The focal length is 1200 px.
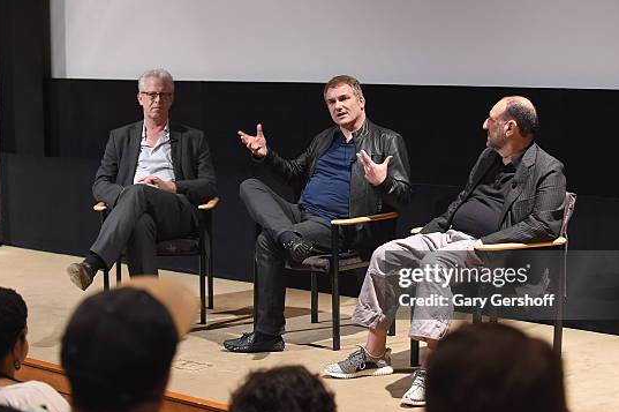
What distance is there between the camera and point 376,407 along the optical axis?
4.31 meters

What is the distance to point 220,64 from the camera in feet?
23.2

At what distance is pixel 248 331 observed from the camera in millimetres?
5542

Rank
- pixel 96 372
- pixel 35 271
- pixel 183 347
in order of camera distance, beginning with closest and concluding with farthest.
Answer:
pixel 96 372
pixel 183 347
pixel 35 271

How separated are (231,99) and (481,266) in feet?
8.96

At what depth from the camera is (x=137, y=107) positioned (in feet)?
24.5

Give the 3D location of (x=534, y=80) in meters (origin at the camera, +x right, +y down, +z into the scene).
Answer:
(1.07, -0.60, 5.69)

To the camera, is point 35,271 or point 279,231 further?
point 35,271

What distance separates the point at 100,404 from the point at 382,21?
15.6 feet

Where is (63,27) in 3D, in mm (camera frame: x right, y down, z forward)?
(-1639, -1193, 8006)

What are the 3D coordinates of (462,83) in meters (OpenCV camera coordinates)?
(0.76, -0.61, 5.96)

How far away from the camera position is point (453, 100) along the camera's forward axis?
589cm

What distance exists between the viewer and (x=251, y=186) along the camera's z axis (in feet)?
17.3

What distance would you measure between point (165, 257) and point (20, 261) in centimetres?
93

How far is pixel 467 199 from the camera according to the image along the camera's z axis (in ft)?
16.0

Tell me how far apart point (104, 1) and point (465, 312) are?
3.89 metres

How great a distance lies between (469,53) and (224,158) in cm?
177

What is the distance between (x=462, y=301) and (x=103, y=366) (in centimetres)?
304

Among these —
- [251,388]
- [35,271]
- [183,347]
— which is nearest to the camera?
[251,388]

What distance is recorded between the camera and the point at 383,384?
4.63 m

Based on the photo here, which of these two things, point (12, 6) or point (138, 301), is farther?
point (12, 6)

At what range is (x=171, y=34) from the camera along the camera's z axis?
288 inches

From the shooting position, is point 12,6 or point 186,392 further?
point 12,6
